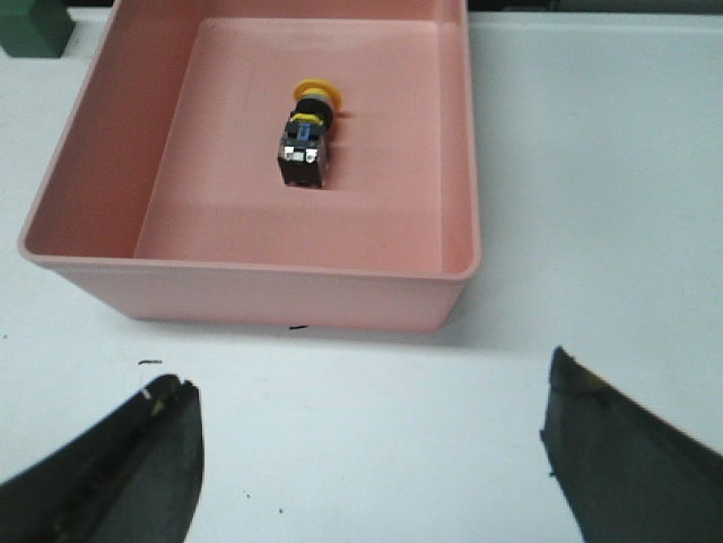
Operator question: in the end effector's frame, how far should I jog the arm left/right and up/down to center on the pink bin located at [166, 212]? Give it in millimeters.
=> It's 146 mm left and 41 mm down in the gripper's frame.
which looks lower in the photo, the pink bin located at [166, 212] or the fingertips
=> The fingertips are lower in the photo.
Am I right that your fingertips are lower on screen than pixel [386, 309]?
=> Yes.
